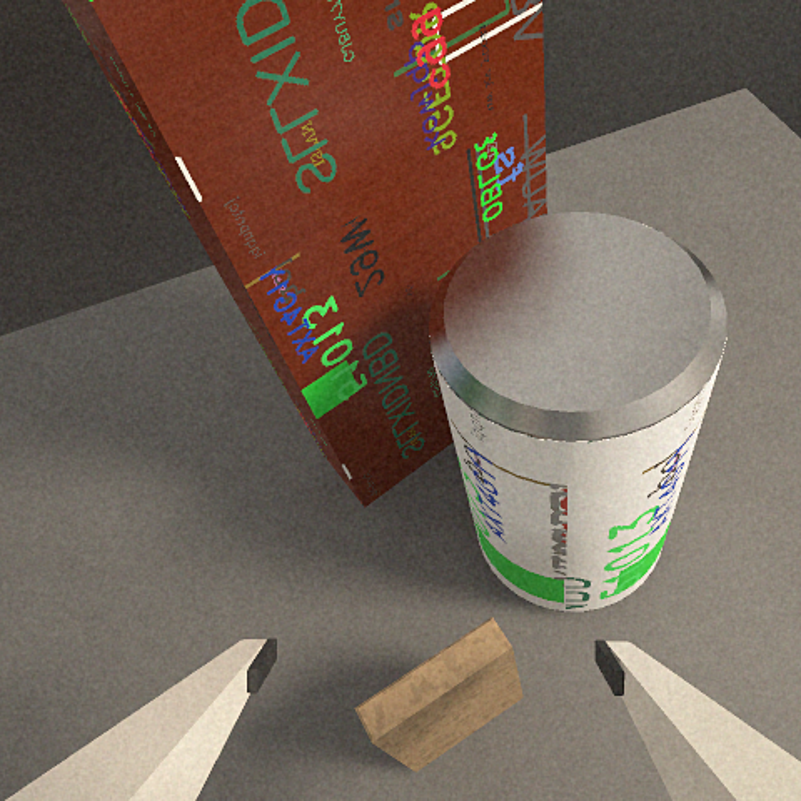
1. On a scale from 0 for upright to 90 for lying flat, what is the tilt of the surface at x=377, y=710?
90 degrees
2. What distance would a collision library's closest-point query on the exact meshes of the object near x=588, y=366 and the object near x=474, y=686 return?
2.3 centimetres
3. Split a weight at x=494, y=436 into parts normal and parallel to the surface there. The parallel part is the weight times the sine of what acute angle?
90 degrees
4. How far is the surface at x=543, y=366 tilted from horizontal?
0 degrees
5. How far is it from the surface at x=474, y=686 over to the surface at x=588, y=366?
9.1 centimetres
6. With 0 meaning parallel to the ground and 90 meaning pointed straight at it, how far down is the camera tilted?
54 degrees
